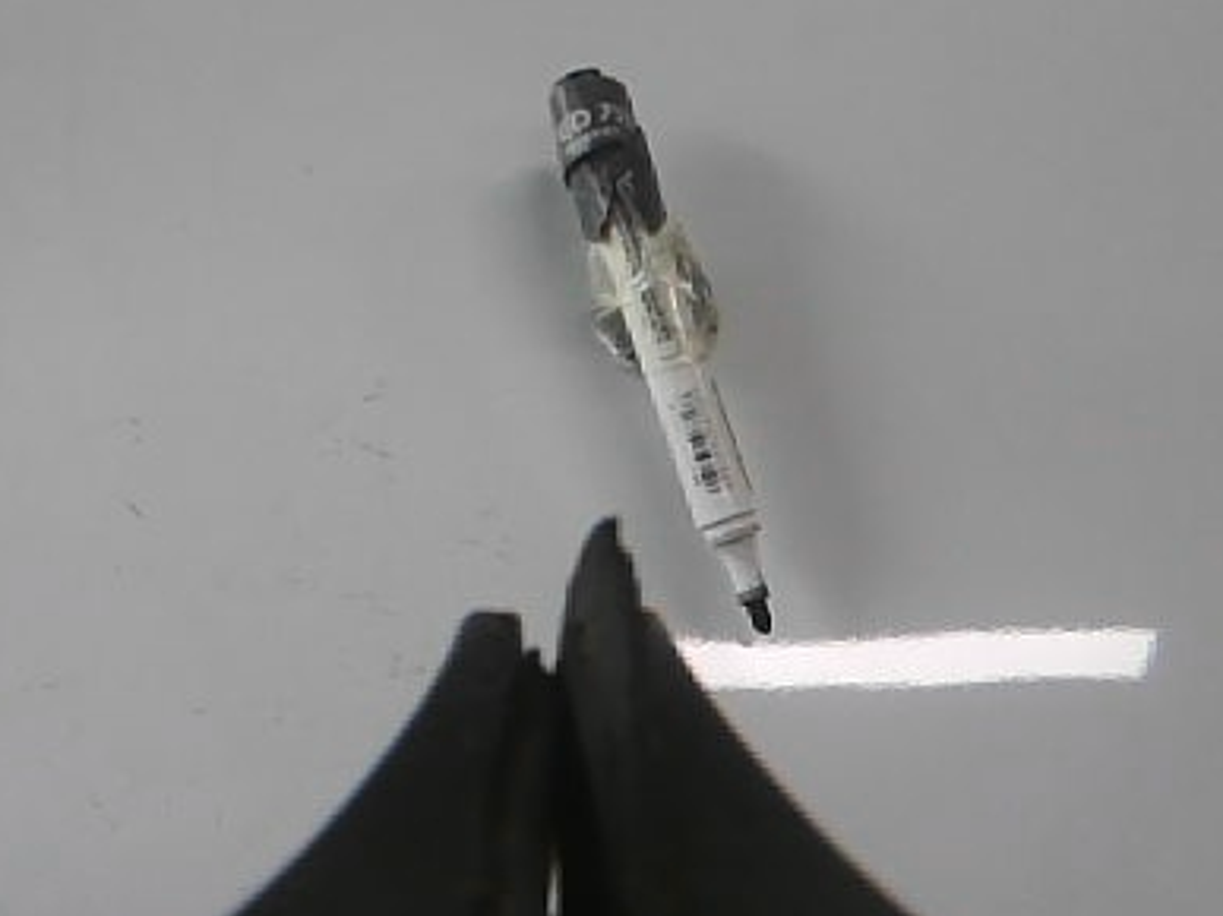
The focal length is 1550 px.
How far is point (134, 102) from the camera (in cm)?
39.8
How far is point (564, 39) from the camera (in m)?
0.401
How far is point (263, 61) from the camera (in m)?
0.400
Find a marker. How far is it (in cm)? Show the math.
Position in the image: (652, 295)
Opposite edges: (593, 70), (714, 554)
Size in the image = √((714 - 593)² + (554 - 70)²) = 499 px
Actual size ≈ 11.8 cm
Distance from the camera = focal length × actual size / size in the image = 1550 × 11.8 / 499 = 36.7 cm
